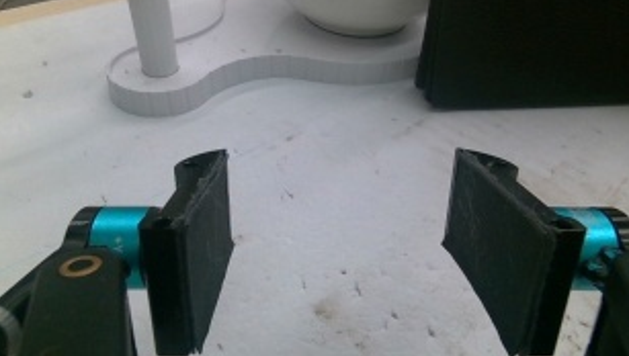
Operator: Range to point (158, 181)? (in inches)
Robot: Along the camera's viewing axis, point (158, 181) is 8.2 inches out.
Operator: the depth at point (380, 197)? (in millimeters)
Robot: The distance between the lens and point (380, 197) is 212 millimeters.
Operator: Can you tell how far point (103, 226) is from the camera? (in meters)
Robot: Point (103, 226) appears at a camera distance of 0.079 meters.
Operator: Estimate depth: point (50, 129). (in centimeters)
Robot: Looking through the camera, point (50, 129) is about 22.8 centimeters away.
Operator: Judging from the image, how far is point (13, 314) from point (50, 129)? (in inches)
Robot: The estimated distance from point (50, 129) to point (13, 314) is 7.5 inches.
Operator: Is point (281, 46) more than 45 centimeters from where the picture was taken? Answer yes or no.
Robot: no
